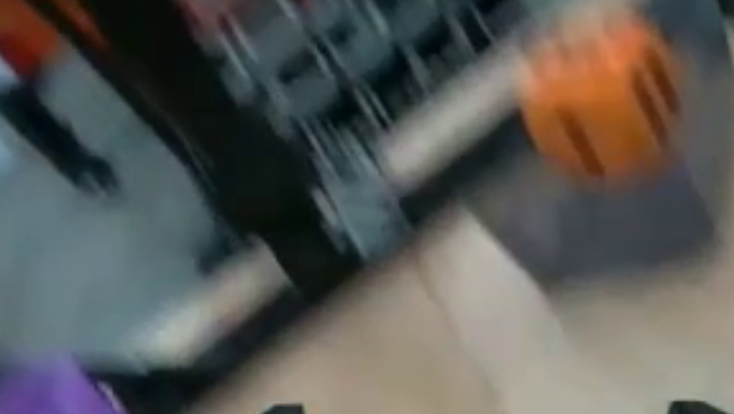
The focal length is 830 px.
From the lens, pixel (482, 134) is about 29in away.
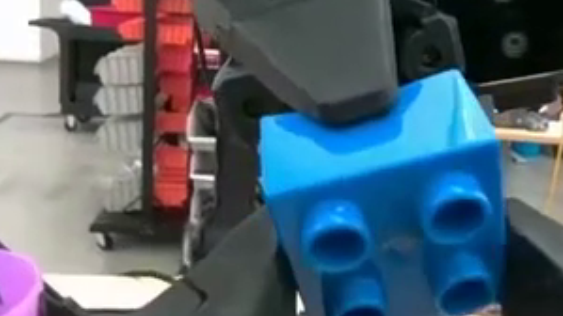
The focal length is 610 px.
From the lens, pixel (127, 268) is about 99in away.
